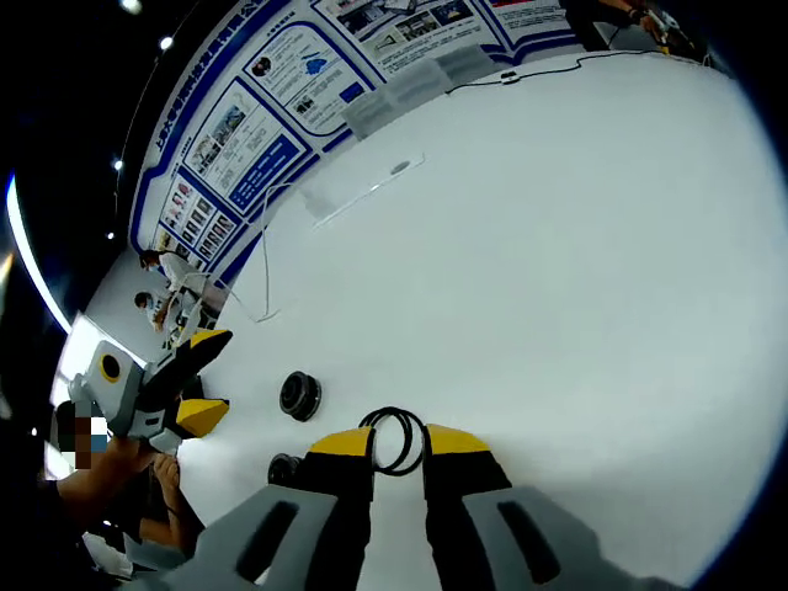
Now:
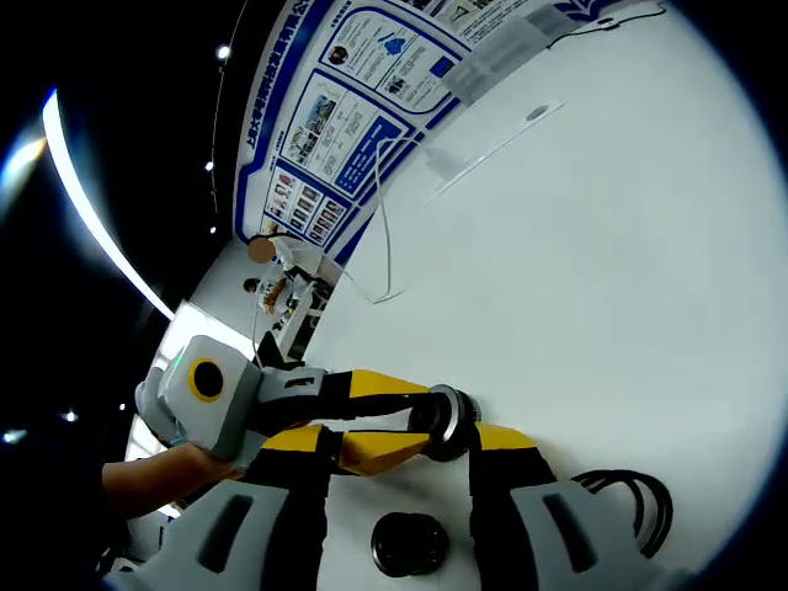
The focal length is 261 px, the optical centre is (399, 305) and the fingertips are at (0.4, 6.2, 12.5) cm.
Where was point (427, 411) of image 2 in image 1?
[289, 388]
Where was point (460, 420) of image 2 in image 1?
[306, 394]
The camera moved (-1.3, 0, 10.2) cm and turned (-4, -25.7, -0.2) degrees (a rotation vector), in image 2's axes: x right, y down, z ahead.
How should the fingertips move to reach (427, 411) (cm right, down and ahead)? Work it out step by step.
Match in image 1: (289, 388)
Lens distortion: too large to triangulate
Estimated depth ≈ 13.3 cm
Right of the camera ≈ 1.6 cm
Down from the camera ≈ 5.8 cm
Offset = (right, down, depth) - fingertips = (1.6, 5.8, 13.3) - (0.4, 6.2, 12.5) = (1.2, -0.4, 0.8) cm
Is that point where the fingertips would close? maybe
